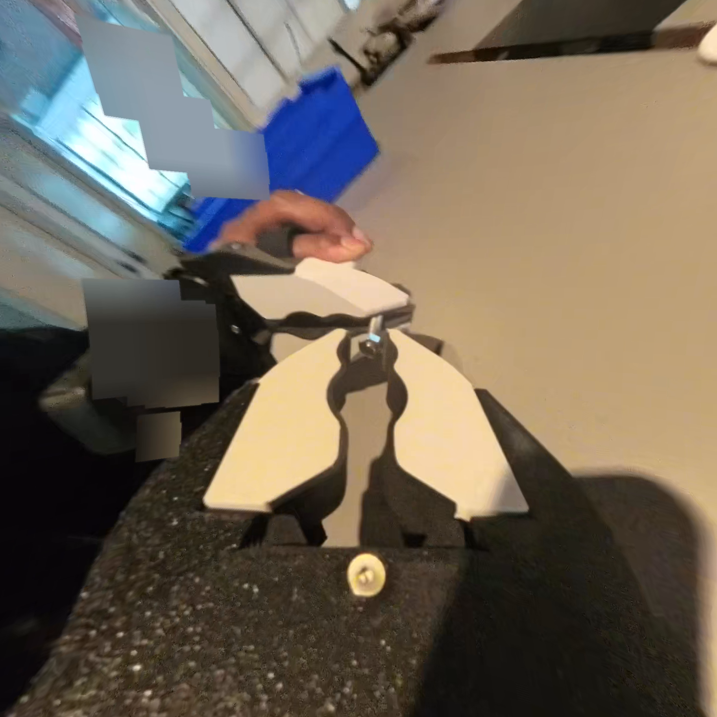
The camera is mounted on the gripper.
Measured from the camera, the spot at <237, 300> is 18.1 cm away.
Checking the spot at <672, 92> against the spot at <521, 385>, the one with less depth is the spot at <521, 385>.
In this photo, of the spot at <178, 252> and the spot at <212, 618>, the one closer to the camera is the spot at <212, 618>.
